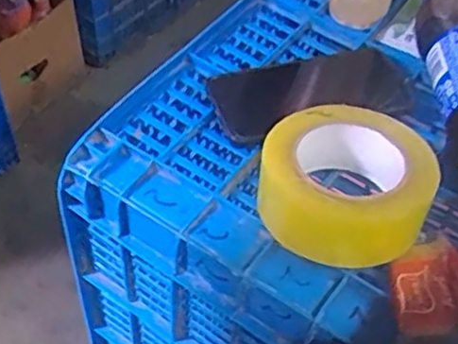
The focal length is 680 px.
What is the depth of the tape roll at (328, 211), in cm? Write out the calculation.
Edges: (257, 184), (439, 184)
True span ≈ 13.3 cm
Span in the image = 439 - 257 = 182 px
Depth = focal length · true span / span in the image = 680 · 13.3 / 182 = 49.7 cm
